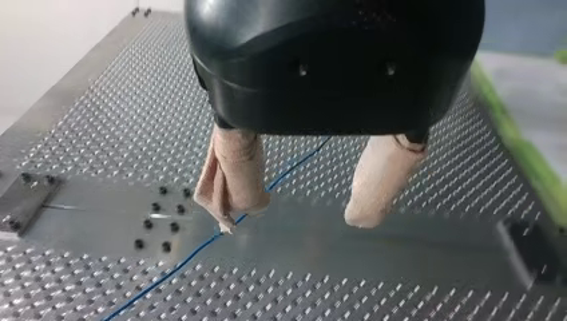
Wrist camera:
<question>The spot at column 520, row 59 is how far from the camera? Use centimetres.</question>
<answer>Approximately 103.1 centimetres.</answer>
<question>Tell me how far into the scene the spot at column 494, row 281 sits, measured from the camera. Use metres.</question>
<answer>0.465 metres from the camera.</answer>
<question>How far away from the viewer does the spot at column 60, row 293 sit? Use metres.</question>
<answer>Estimated at 0.400 metres.</answer>
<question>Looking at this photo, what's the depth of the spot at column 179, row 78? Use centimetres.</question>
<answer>Approximately 77.4 centimetres.</answer>
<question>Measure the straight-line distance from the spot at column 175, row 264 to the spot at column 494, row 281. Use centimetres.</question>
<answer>My estimate is 35.8 centimetres.</answer>
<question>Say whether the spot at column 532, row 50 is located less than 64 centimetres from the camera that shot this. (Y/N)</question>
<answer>N</answer>
